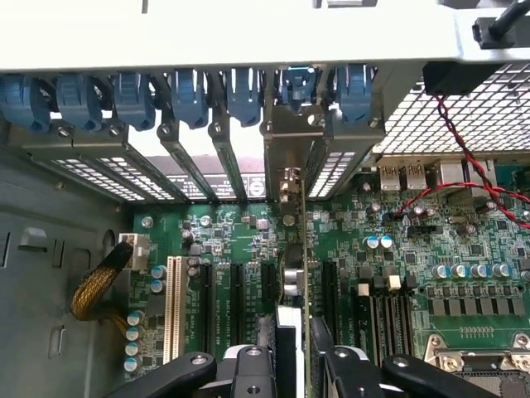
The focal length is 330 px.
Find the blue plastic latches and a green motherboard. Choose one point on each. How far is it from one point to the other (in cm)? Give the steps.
Blue plastic latches: pixel (186, 95), depth ≈ 11.5 cm
Green motherboard: pixel (464, 241), depth ≈ 22.5 cm
Gap across the image ≈ 17.9 cm
Depth gap = 22.5 − 11.5 = 11.0 cm
Distance = √(gap across the image² + depth gap²) = √(17.9² + 11.0²) = 21.0 cm
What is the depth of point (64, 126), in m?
0.127
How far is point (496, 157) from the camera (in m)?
0.207
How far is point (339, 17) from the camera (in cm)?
8.9
